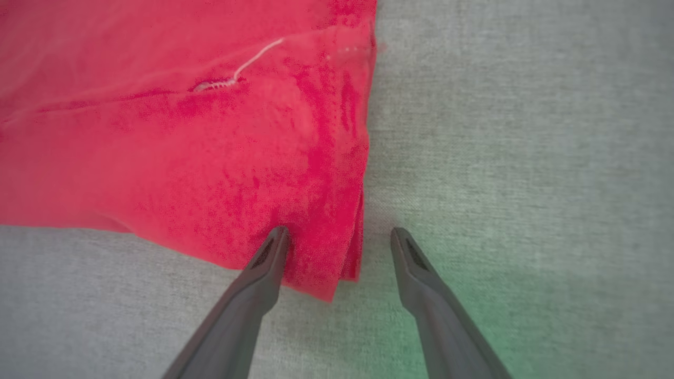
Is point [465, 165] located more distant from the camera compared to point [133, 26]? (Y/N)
N
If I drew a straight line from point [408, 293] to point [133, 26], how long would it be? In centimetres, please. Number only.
18.3
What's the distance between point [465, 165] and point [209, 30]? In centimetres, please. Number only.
13.4
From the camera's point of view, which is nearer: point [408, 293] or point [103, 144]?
point [408, 293]
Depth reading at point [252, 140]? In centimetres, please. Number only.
11.4
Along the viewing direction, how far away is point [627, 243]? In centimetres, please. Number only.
9.1
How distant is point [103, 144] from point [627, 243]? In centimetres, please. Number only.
23.4
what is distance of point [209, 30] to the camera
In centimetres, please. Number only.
12.5
